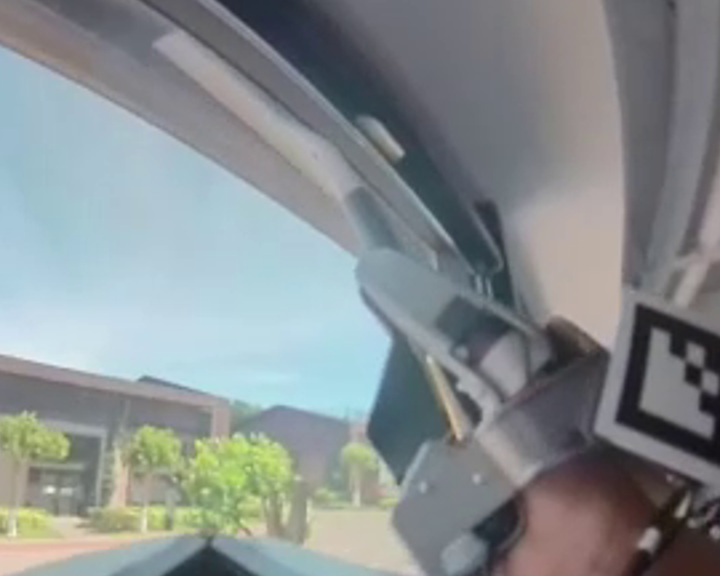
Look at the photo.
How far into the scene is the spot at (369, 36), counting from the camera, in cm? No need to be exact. Depth: 38 centimeters.
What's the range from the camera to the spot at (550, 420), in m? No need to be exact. 0.16 meters, roughly.
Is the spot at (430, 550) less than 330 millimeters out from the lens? yes
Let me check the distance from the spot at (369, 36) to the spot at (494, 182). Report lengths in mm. About 317 millimeters, straight-line.
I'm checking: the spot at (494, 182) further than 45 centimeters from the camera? yes
